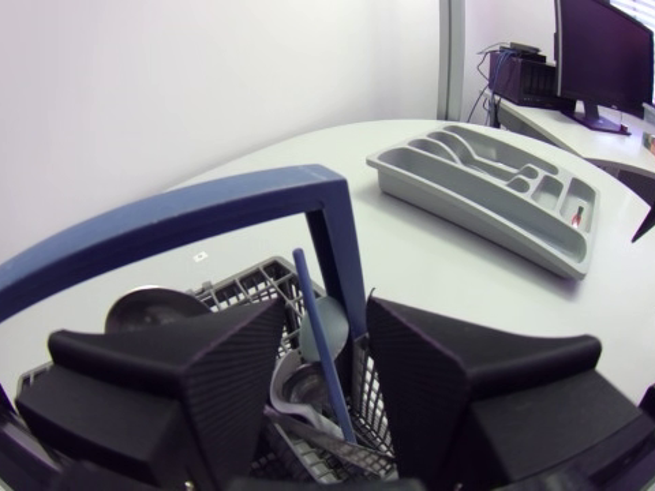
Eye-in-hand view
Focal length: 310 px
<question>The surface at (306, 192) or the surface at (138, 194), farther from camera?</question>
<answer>The surface at (138, 194).</answer>
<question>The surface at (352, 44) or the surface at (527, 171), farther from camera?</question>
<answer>The surface at (352, 44).</answer>
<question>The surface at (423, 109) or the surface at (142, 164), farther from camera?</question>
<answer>The surface at (423, 109).</answer>
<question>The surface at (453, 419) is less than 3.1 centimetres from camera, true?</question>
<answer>No.</answer>
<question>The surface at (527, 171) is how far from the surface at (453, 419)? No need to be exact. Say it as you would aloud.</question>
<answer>Fifty-five centimetres.</answer>
